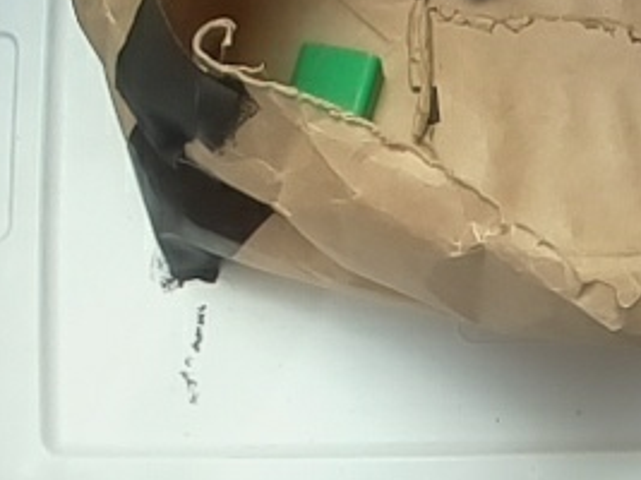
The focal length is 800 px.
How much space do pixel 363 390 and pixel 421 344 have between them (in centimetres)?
2.7

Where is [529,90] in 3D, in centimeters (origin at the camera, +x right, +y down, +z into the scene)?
(7.8, -5.7, 29.7)

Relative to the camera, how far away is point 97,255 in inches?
12.14

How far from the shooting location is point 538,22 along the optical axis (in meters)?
0.301

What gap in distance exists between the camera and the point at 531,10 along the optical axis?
0.302 metres

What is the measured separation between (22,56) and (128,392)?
0.138 m

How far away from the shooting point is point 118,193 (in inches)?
12.26

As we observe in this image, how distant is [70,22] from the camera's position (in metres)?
0.326

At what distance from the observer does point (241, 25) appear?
1.019 ft

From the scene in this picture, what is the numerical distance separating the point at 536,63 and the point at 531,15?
19 mm

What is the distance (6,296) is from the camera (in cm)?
30.7

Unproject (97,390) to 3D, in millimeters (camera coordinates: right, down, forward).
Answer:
(-83, 55, 299)

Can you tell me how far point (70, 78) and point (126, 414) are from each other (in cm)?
13.2

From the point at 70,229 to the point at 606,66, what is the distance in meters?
0.212

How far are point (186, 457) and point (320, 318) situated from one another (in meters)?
0.070

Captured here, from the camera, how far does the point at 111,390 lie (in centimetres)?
29.8

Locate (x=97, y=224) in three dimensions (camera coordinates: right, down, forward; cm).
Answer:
(-8.5, -0.6, 31.1)

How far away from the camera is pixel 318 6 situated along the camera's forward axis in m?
0.309
